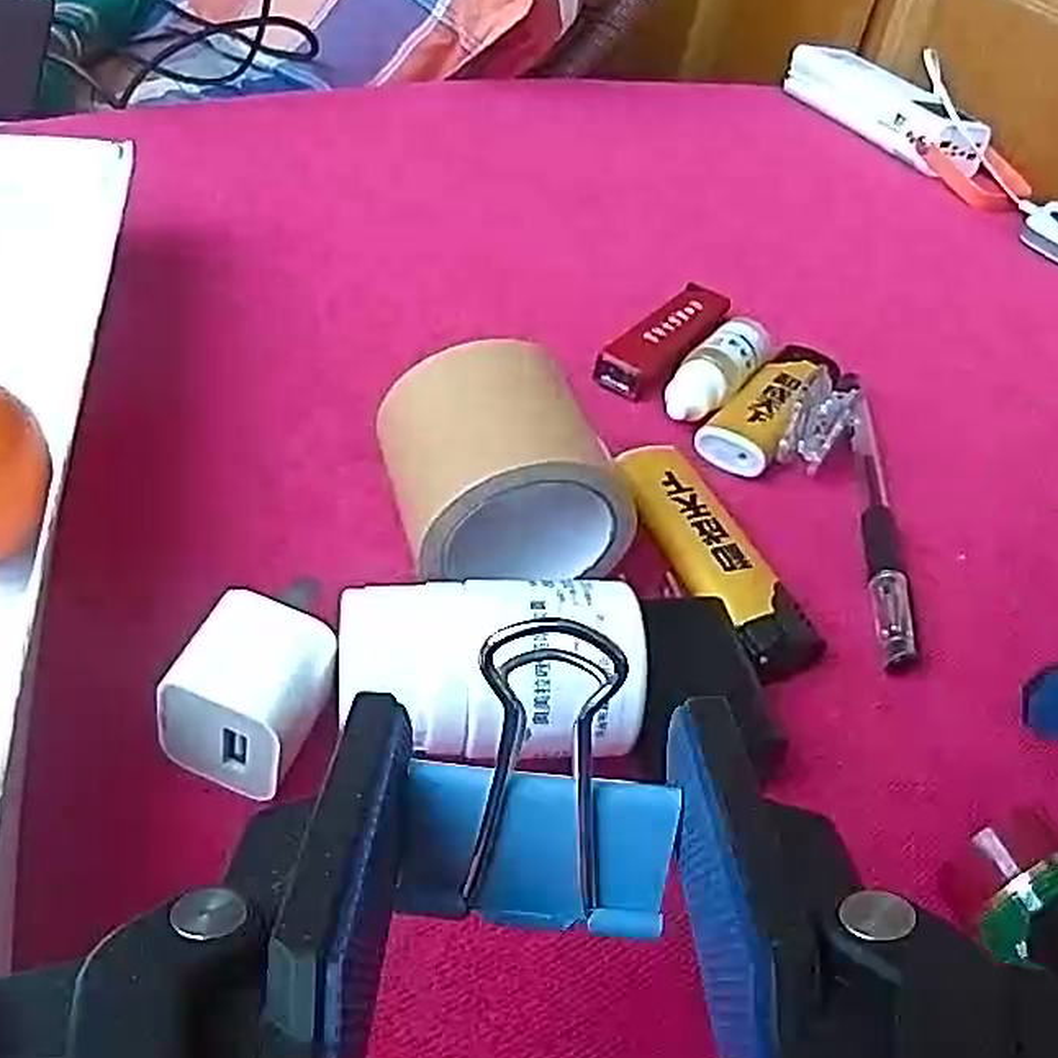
Quick one: is the white charger at (241, 700) under 4 centimetres wide? Answer in JSON.
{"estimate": true}
How far off is the white bottle at (742, 344) from the pen at (888, 580) (centimetres)? Answer in JSON.
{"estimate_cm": 10}
The white charger at (241, 700) — depth (centimetres)? Answer in JSON.
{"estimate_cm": 17}
The white bottle at (742, 344) or the pen, farther from camera? Answer in JSON.
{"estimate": "white bottle"}
